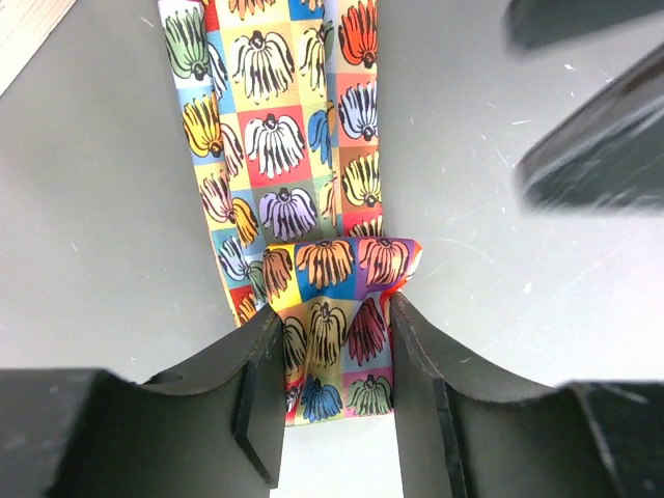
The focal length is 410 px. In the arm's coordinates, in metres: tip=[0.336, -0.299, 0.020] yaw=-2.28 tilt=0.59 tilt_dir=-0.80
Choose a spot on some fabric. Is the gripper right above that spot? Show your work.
Fabric: pixel (275, 75)
Where the gripper would land: (339, 301)
Error right in the picture ≈ -0.019 m
Error up in the picture ≈ 0.076 m
Picture right, in the arm's axes = (cos(yaw), sin(yaw)) = (cos(-2.28), sin(-2.28)) = (-0.651, -0.759)
Picture up, in the arm's axes = (-sin(yaw), cos(yaw)) = (0.759, -0.651)
Move = error right · picture right + error up · picture up = -0.019 · (-0.651, -0.759) + 0.076 · (0.759, -0.651) = (0.070, -0.035) m
Goal = tip + move = (0.336, -0.299) + (0.070, -0.035) = (0.406, -0.334) m
Distance to move = √(0.070² + (-0.035)²) = 0.078 m
Lined up (within 0.02 m)? 0.078 ≥ 0.02, so no
